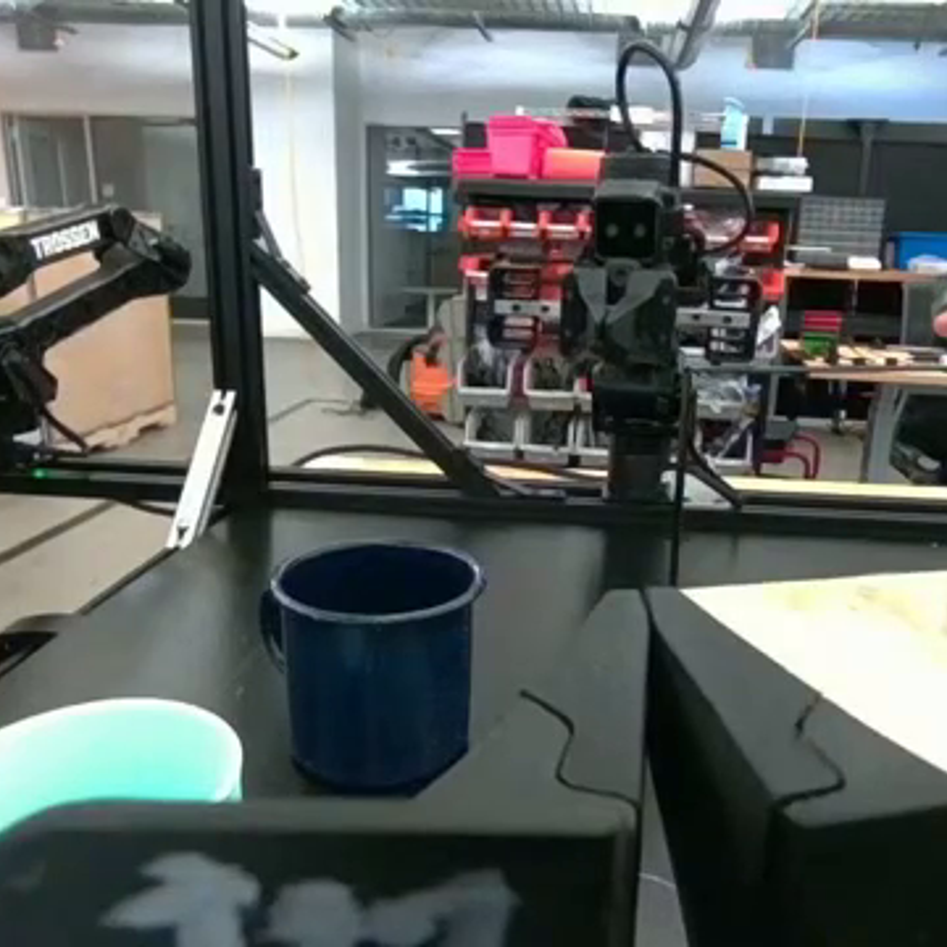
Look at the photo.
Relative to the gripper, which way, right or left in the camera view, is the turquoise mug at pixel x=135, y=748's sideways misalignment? left
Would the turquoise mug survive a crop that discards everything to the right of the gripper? yes
